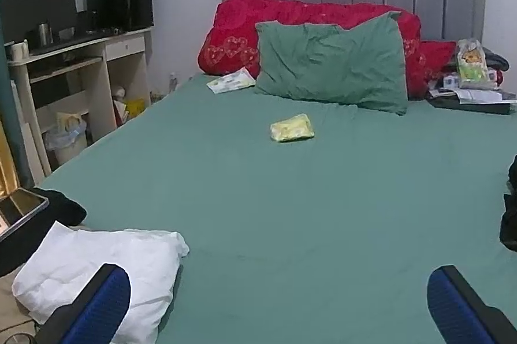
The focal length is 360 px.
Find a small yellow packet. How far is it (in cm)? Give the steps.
Position in the image: (293, 128)
Edge pixels: (270, 132), (312, 125)
Span in the image = √((312 − 270)² + (132 − 125)²) = 43 px
Actual span ≈ 11.8 cm
Depth = focal length × actual span / span in the image = 360 × 11.8 / 43 = 98.8 cm
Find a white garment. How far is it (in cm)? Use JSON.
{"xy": [152, 272], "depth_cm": 46.0}
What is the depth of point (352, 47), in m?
1.216
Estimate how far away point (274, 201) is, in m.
0.717
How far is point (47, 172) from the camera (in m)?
1.552
